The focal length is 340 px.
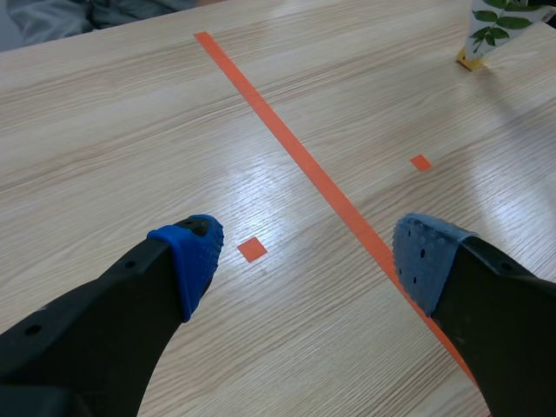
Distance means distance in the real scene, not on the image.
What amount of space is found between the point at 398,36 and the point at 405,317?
39.4 centimetres

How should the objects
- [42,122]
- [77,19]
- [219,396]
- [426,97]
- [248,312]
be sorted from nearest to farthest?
[219,396] < [248,312] < [42,122] < [426,97] < [77,19]

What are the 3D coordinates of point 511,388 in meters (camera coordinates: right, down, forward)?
(0.055, 0.041, 0.080)

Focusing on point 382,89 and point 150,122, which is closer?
point 150,122

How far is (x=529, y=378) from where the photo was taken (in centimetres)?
7.5

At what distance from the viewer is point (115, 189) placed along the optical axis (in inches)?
13.09

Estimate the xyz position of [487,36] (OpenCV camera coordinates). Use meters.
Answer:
(0.262, -0.226, 0.428)

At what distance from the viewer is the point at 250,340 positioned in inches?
10.66

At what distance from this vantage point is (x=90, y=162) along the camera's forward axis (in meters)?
0.346

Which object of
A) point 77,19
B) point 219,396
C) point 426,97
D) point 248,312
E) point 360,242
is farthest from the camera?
point 77,19

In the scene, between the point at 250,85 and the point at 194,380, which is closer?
the point at 194,380

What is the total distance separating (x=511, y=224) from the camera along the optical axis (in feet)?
1.108

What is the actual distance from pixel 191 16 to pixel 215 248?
1.541 ft

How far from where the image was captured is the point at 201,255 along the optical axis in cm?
11.3

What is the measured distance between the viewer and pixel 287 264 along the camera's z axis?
11.98 inches

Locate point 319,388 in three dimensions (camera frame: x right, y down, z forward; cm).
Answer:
(2.9, 13.1, 25.7)

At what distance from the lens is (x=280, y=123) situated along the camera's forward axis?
0.387 metres

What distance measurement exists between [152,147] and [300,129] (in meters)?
0.161

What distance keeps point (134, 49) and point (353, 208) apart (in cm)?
34.8

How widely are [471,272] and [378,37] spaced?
1.557 feet

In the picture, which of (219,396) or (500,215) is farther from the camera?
(500,215)

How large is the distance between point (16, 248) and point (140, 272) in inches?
11.35

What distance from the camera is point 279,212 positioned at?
1.083 feet
